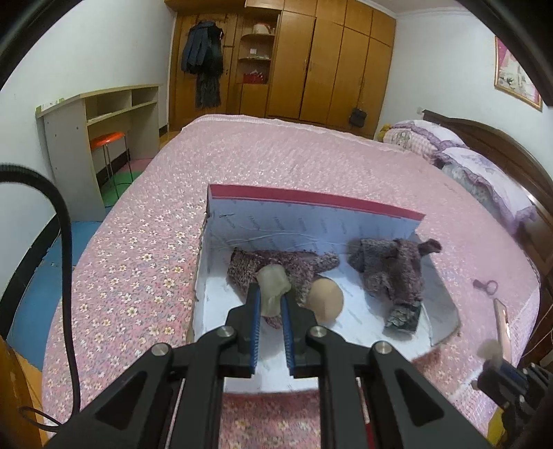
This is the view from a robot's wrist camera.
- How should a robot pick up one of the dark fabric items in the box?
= Pinch a raised fold of the fabric and lift it slowly so that it doesn't drag other things along.
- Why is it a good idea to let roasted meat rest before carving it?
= Resting helps the meat keep more of its juices when it is cut.
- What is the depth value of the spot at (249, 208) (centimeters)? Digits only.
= 21.0
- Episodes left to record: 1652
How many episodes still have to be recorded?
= 1652 episodes
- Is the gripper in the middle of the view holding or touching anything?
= Its fingertips appear to be at a small, pale whitish lump, which it seems to be holding.
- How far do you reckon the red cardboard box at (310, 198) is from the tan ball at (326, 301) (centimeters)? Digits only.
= 10.1
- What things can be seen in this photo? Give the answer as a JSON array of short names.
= ["open box with a red edge", "dark brownish fabric items", "tan round object", "pale whitish lump", "black gripper fingers", "floral bedspread", "pillows", "wooden wardrobe", "desk", "stool with an orange seat", "hanging dark jacket"]
